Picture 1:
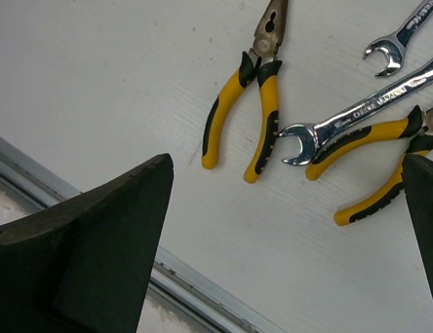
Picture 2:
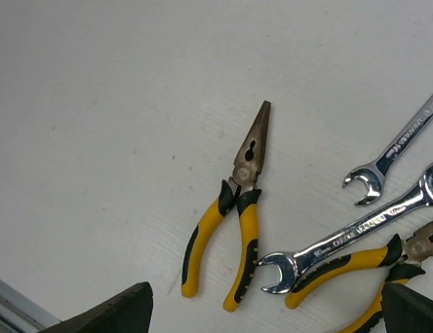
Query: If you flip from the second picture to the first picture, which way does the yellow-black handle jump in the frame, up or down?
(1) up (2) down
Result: (1)
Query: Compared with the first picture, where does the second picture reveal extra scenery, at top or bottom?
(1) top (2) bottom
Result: (1)
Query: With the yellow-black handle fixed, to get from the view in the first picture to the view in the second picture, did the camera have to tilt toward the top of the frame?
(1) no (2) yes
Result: (2)
